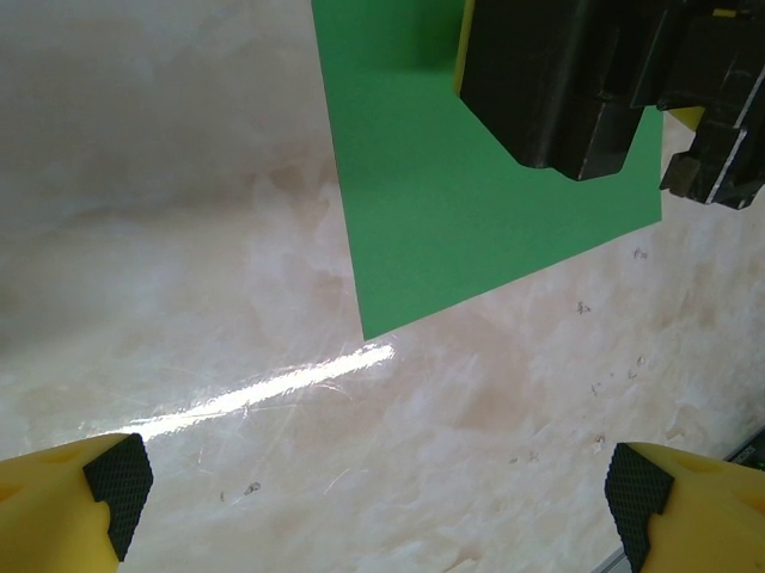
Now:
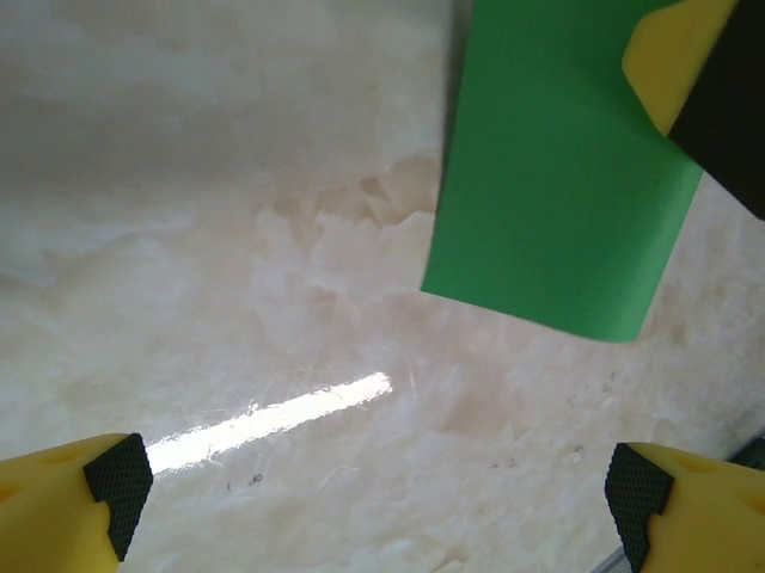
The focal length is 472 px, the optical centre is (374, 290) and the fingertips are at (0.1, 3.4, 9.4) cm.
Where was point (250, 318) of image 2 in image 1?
[243, 308]
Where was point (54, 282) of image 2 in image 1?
[11, 275]
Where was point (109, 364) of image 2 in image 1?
[75, 367]
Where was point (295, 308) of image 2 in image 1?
[296, 296]
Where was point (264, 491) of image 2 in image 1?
[263, 499]
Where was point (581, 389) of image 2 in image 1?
[606, 377]
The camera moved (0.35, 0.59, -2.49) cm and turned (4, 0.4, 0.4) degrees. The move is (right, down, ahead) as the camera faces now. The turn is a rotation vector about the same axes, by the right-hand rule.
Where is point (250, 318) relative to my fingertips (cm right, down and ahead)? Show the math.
In image 1: (243, 308)
Lens distortion: small
With the camera's turn undone = (243, 308) rotated by (-4, -0.4, -0.4) degrees = (239, 342)
Disparity in y = 342 − 318 = 24 px
Pixels from centre = 342 − 290 = 52 px
Depth = (focal length × move down − pixels from centre × move ahead) / disparity = (472 × 0.59 − 52 × (-2.49)) / 24 = (278.48 − (-129.48)) / 24 = 407.96 / 24 = 17.0 cm
Right of the camera = (x − centre x) × depth / focal length = (250 − 374) × 17.0 / 472 = -4.5 cm
Down from the camera = (y − centre y) × depth / focal length = (318 − 290) × 17.0 / 472 = 1.0 cm
Offset = (right, down, depth) − fingertips = (-4.5, 1.0, 17.0) − (0.1, 3.4, 9.4) = (-4.6, -2.4, 7.6) cm
Between the fingers? no
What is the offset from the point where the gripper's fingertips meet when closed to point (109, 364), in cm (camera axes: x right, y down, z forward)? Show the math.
In image 1: (75, 367)
Lens distortion: small
With the camera's turn undone = (75, 367) rotated by (-4, -0.4, -0.4) degrees = (67, 404)
Disparity in x = 67 − 109 = -42 px
Pixels from centre = 67 − 374 = -307 px
Depth = (focal length × move right − pixels from centre × move ahead) / disparity = (472 × 0.35 − (-307) × (-2.49)) / (-42) = (165.2 − 764.43) / (-42) = -599.23 / (-42) = 14.3 cm
Right of the camera = (x − centre x) × depth / focal length = (109 − 374) × 14.3 / 472 = -8.0 cm
Down from the camera = (y − centre y) × depth / focal length = (364 − 290) × 14.3 / 472 = 2.2 cm
Offset = (right, down, depth) − fingertips = (-8.0, 2.2, 14.3) − (0.1, 3.4, 9.4) = (-8.1, -1.2, 4.9) cm
Between the fingers? no
